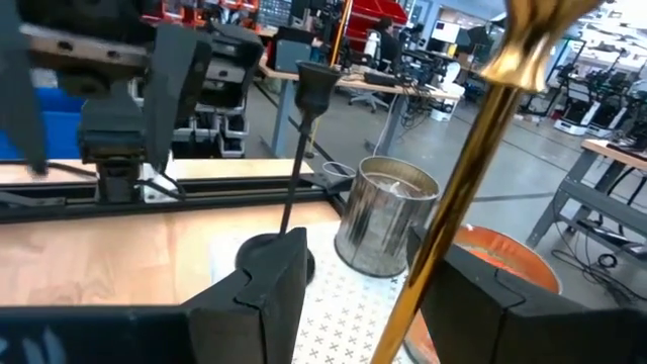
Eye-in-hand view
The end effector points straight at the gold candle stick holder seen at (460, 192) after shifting eighteen millimetres right and thirty millimetres up.
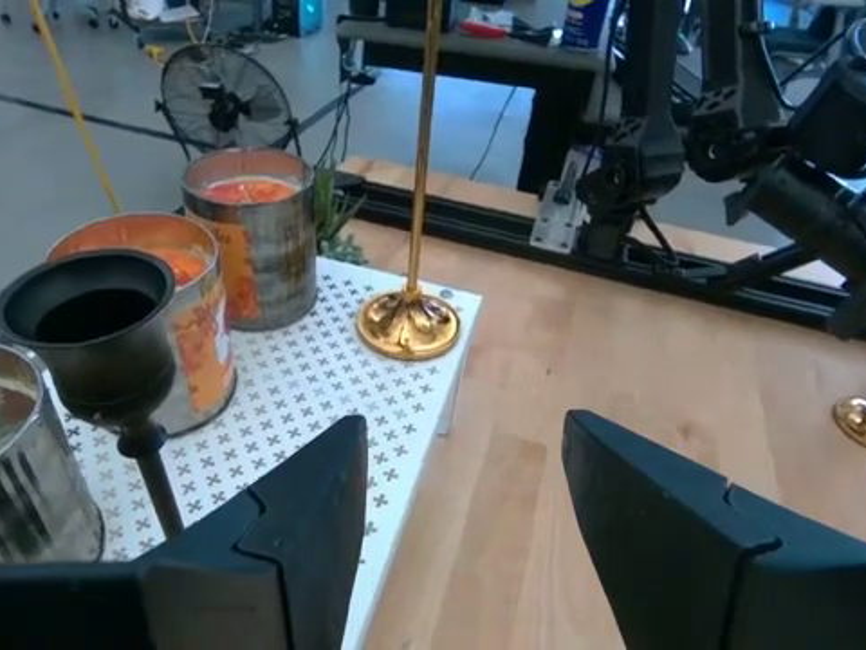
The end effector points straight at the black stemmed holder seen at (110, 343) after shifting sixty-four millimetres left and seventeen millimetres up.
